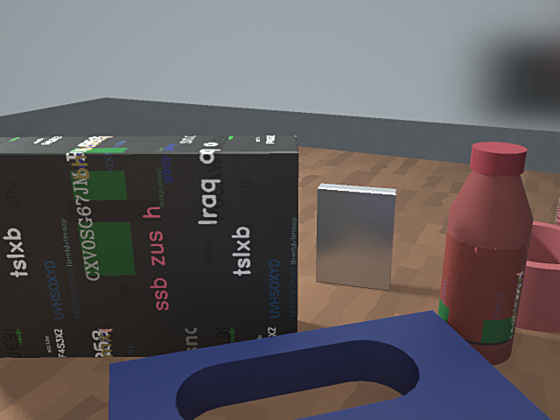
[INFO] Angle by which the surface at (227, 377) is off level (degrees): 90°
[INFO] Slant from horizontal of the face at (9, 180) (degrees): 90°
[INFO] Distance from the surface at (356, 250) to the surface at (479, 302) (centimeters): 12.0 centimetres
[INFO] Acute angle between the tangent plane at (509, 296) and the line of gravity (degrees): 0°
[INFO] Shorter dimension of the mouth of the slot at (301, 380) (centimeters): 5.3 centimetres
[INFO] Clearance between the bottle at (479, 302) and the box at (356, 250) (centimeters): 6.1 centimetres
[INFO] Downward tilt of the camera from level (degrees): 20°
